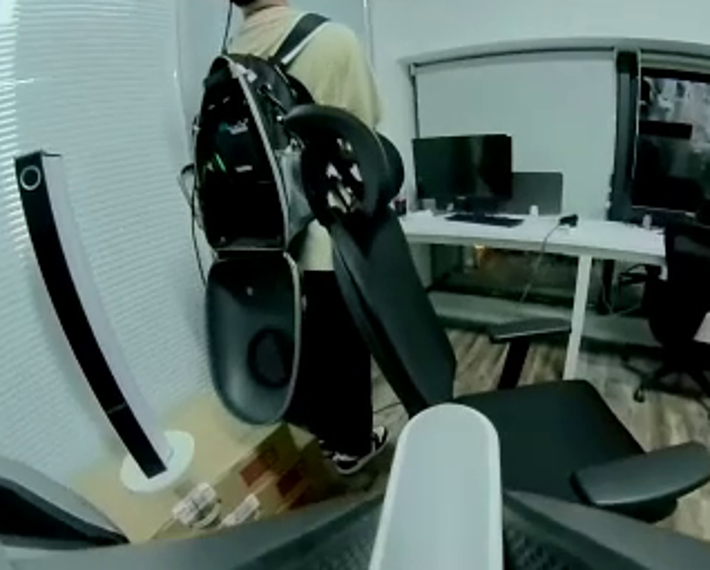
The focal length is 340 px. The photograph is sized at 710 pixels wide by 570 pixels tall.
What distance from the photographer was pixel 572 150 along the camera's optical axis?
1705mm

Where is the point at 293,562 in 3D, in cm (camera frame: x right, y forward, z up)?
(-1.7, 6.4, -6.2)

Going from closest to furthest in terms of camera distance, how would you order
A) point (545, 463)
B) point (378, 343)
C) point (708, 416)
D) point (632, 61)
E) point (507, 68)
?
point (378, 343) < point (545, 463) < point (708, 416) < point (632, 61) < point (507, 68)

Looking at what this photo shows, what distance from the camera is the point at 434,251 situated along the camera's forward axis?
108.41 inches

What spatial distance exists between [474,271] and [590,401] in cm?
225.7

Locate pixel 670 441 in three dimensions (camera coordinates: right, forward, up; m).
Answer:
(1.266, 0.900, -0.630)

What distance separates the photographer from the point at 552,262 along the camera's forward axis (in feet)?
7.925

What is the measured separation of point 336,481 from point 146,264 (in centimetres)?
101.9

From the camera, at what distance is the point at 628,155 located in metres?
1.520

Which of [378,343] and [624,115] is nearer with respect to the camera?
[378,343]

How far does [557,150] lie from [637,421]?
5.260 ft

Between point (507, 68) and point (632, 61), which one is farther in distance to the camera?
point (507, 68)

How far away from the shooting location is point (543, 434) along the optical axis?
68.9 centimetres

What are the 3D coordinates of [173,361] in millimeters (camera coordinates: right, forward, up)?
(-667, 1194, -256)

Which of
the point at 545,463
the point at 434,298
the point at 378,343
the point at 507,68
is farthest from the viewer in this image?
the point at 434,298

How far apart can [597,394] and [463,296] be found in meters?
1.832

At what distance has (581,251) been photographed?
1178 mm

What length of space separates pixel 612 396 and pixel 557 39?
1.951m

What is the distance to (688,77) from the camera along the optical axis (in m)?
1.197

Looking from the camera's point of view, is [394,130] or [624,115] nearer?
[624,115]

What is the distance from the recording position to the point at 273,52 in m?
0.779

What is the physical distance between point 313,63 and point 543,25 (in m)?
1.580

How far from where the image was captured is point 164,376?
1167mm
